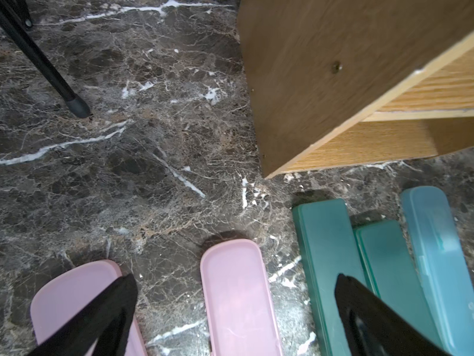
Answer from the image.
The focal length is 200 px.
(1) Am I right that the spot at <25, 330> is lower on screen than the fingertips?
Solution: yes
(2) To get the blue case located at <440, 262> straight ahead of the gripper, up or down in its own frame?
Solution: down
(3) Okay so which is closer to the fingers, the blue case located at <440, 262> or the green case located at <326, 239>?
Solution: green case
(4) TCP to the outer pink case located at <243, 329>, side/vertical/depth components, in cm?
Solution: 0.4 right, 15.1 down, 5.8 forward
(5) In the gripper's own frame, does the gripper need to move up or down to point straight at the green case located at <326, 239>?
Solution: down
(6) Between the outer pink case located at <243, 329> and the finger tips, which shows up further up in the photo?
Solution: the finger tips
